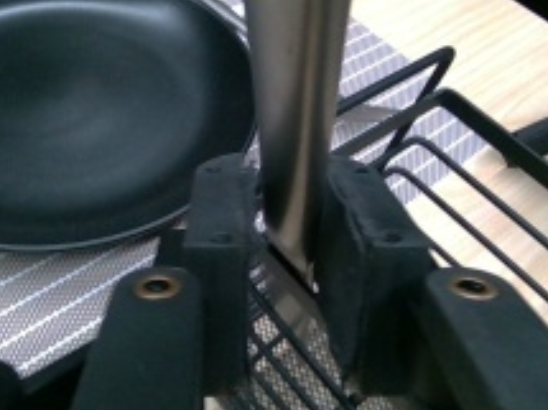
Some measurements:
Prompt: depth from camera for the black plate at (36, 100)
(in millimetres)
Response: About 287 mm

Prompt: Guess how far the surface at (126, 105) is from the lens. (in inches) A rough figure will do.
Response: About 12 in

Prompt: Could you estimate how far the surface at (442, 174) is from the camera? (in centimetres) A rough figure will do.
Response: About 32 cm

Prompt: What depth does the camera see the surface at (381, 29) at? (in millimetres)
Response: About 393 mm

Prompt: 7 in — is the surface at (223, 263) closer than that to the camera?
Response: Yes

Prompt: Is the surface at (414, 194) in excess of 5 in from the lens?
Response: Yes

